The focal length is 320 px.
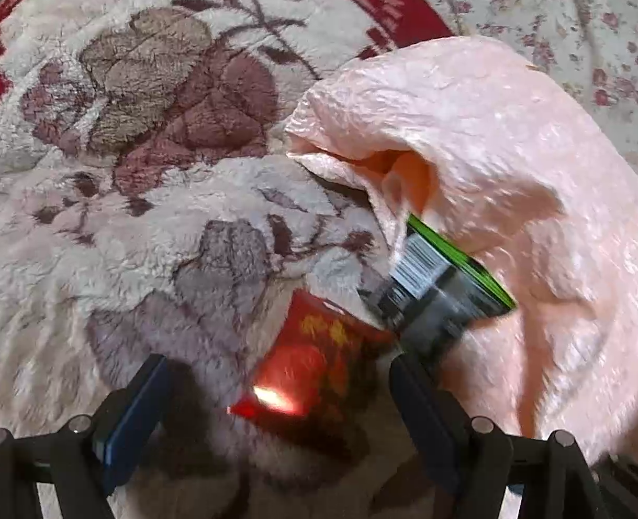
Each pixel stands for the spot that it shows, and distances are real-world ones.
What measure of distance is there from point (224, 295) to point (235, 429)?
59mm

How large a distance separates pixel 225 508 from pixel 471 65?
0.970 feet

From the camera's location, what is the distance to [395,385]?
0.11 meters

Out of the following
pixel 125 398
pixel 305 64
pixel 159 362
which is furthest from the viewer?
pixel 305 64

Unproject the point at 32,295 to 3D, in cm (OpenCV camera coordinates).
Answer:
(-13.0, 1.6, 10.3)

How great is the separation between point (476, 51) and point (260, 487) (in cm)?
30.6

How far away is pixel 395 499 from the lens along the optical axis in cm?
11.3

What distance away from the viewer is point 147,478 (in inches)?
3.40

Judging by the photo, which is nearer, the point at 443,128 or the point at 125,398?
the point at 125,398

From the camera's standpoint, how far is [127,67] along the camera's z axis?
0.15m

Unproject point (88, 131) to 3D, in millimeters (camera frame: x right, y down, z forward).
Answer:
(-139, -82, 150)

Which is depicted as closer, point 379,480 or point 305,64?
point 379,480

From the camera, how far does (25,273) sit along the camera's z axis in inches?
4.15

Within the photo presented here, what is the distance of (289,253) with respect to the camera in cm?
16.1

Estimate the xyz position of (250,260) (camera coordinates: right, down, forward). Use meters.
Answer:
(-0.032, 0.000, 0.149)

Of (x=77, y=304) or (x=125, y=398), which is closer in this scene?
(x=125, y=398)

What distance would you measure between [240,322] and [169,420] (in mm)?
52

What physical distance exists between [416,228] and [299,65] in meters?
0.14

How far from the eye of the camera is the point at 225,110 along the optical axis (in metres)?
0.19

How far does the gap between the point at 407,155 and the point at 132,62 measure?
0.562 feet

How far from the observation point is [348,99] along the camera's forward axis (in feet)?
0.48

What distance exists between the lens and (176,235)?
13.9cm

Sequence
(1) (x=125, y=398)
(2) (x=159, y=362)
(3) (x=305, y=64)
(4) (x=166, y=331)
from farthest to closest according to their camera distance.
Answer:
1. (3) (x=305, y=64)
2. (4) (x=166, y=331)
3. (2) (x=159, y=362)
4. (1) (x=125, y=398)
